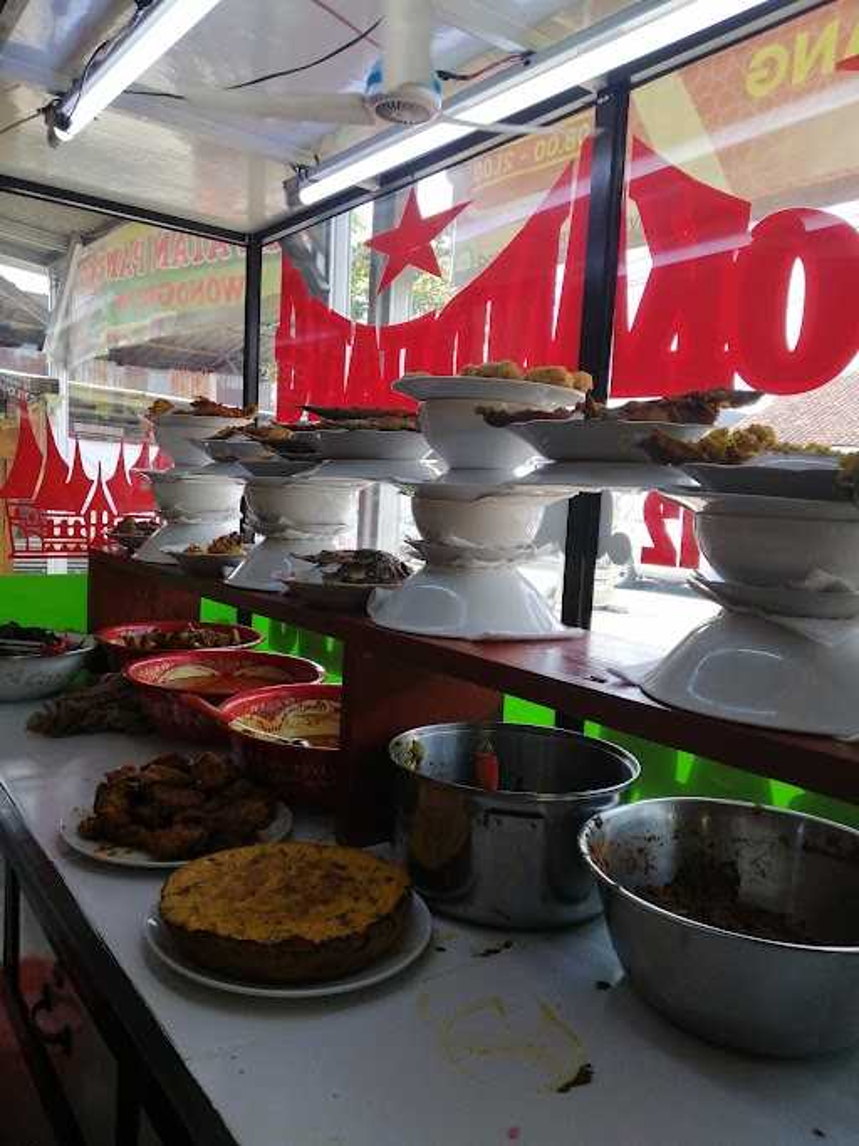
Sanity check: how long is the round yellow cake at pixel (286, 911) really? A rough figure will do. Spell it out.
twenty-two centimetres
Planning a pinch grasp on the stainless steel pot at pixel (504, 823): how wide is it? A rough figure will do. Spell it out.
twenty-one centimetres
Find the distance between the plate of fried food at pixel (616, 427) and the white oval plate at pixel (338, 985). A rough figure will do. Spell it out.
fifty-five centimetres
Kindly provide the distance between the round yellow cake at pixel (286, 911) and the white ceramic bowl at pixel (468, 606). A rough figure will do. Spell it out.
thirty-seven centimetres
